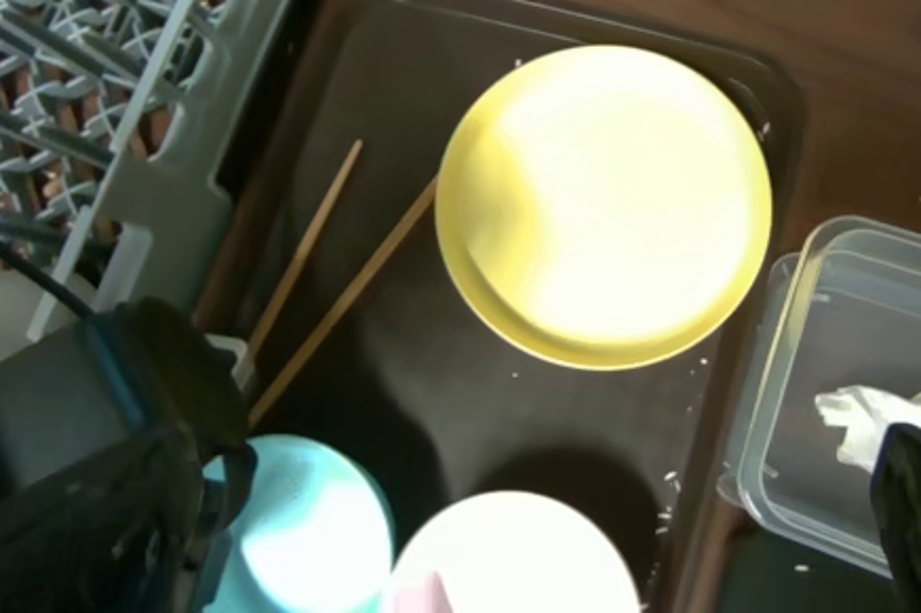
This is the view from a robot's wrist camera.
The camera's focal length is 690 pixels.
Where would you grab the light blue bowl at <306, 540>, its right or left side, to pull it in toward the middle of the image? right
If the light blue bowl at <306, 540> were slid sideways to the farther side edge of the photo, which edge would it reach, right or left? right
If the image is split into two equal columns numbered 0 and 1 from the right, which holds the yellow plate at <605, 190>, column 0 or column 1? column 0
